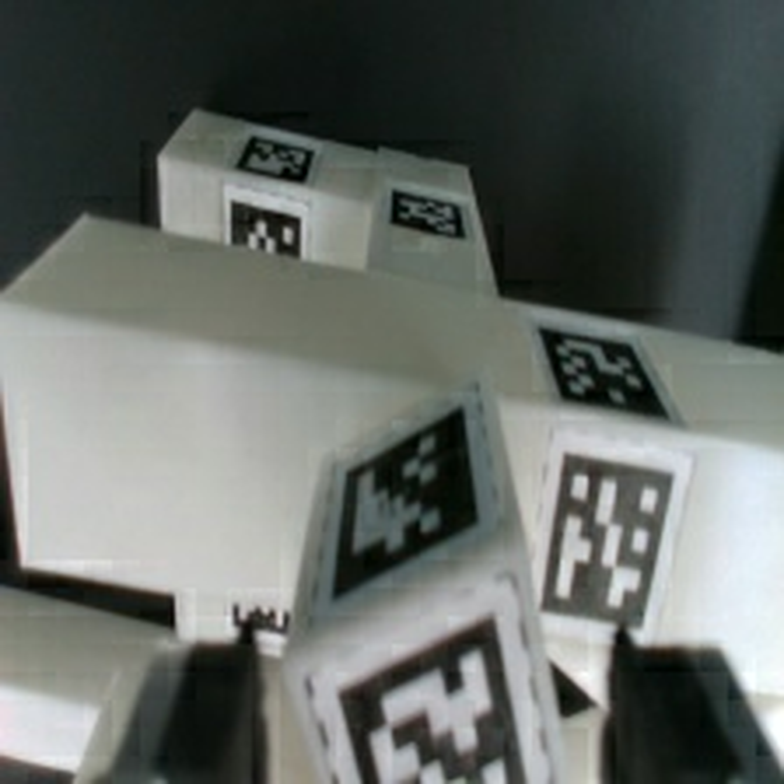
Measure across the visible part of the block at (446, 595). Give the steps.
Physical size ~ 2.9 cm
Opposite edges: (297, 624), (531, 579)
Size in pixels = sqrt((531 - 297)**2 + (624 - 579)**2) = 238 px
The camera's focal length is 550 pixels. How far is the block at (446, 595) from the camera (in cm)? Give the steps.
Distance from the camera = focal length * physical size / size in pixels = 550 * 2.9 / 238 = 6.7 cm
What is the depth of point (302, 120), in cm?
18.2
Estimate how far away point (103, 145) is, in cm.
18.4
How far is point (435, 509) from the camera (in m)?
0.073
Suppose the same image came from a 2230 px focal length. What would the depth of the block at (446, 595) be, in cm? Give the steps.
Distance from the camera = focal length * physical size / size in pixels = 2230 * 2.9 / 238 = 27.2 cm
